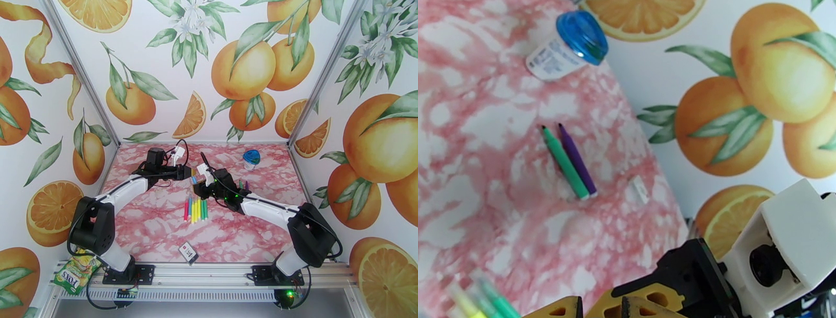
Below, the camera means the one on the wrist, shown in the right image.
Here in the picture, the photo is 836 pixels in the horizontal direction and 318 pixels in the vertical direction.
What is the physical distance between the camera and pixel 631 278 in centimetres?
43.7

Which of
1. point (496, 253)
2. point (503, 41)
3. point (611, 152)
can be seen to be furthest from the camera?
point (611, 152)

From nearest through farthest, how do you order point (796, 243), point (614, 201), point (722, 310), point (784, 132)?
point (796, 243) < point (722, 310) < point (614, 201) < point (784, 132)

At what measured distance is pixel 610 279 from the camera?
39.3 cm

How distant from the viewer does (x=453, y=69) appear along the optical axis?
0.889 ft

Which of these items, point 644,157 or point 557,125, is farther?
point 644,157

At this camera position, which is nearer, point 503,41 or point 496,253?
point 496,253

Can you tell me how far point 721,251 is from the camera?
788 mm

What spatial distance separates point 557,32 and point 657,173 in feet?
1.40

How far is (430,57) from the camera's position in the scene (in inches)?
9.54

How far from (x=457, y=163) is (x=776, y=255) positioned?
0.933ft

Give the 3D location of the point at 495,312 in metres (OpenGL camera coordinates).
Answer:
(-0.125, -0.147, -0.210)

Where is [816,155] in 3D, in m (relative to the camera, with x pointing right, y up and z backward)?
(0.506, 0.018, -0.588)

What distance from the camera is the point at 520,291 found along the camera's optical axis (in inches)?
10.11

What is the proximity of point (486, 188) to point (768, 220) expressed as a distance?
274 millimetres

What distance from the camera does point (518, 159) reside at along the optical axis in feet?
1.06

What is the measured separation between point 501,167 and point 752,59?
23.41 inches

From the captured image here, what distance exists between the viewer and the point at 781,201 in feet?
0.28

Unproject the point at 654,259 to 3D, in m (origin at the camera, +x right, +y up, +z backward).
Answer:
(0.059, -0.200, -0.526)

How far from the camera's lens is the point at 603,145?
50.3 cm

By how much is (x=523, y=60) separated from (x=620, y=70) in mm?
361

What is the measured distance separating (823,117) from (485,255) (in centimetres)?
74.8

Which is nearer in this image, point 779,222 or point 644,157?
point 779,222
